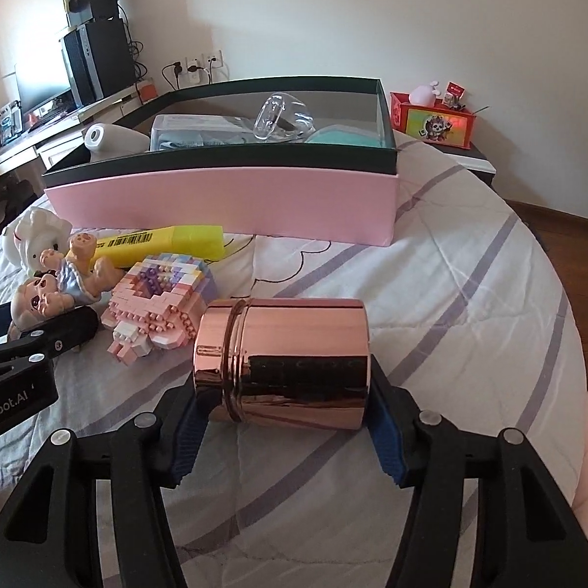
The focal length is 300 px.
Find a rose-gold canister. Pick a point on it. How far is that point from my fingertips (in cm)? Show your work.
Where the fingertips would meet: at (287, 369), depth ≈ 12.9 cm
Rose-gold canister: at (275, 362), depth ≈ 8.7 cm
Ahead = object depth - fingertip depth = 8.7 - 12.9 = -4.2 cm
Right of the fingertips ≈ -0.4 cm
Down from the fingertips ≈ -1.4 cm
Distance = √(ahead² + right² + down²) = √((-4.2)² + (-0.4)² + (-1.4)²) = 4.4 cm
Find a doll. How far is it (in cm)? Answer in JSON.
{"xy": [70, 285], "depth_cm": 13.2}
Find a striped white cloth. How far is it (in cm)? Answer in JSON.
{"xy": [471, 322], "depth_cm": 12.5}
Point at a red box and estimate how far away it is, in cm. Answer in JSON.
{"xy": [438, 125], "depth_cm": 95.8}
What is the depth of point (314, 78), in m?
0.30
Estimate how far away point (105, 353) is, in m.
0.14
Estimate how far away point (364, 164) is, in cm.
13.9
